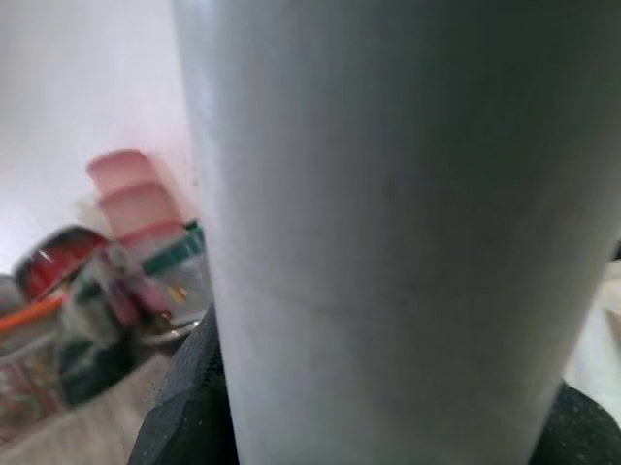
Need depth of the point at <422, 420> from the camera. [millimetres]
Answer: 60 millimetres
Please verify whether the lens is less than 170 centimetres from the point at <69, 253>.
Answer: yes
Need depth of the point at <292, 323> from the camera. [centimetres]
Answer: 5.8 centimetres
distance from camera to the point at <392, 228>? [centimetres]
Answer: 4.9 centimetres
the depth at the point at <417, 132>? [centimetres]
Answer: 4.5 centimetres
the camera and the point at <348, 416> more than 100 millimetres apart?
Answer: no
